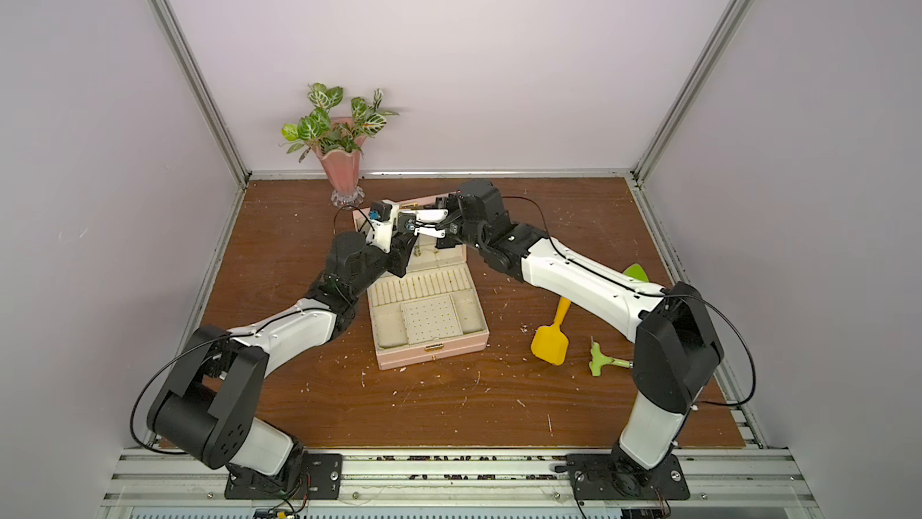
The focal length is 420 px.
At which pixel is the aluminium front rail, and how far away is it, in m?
(378, 475), 0.769 m
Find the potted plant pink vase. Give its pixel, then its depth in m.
(338, 142), 1.034 m
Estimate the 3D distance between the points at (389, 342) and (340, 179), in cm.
44.0
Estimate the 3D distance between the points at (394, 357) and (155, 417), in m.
0.455
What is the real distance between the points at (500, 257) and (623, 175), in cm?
80.8
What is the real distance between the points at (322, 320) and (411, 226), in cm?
20.6
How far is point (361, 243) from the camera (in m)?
0.683
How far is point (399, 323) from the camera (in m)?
0.878
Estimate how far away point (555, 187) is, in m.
1.211
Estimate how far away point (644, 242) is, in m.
1.090
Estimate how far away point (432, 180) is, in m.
1.233
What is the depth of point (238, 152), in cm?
122.3
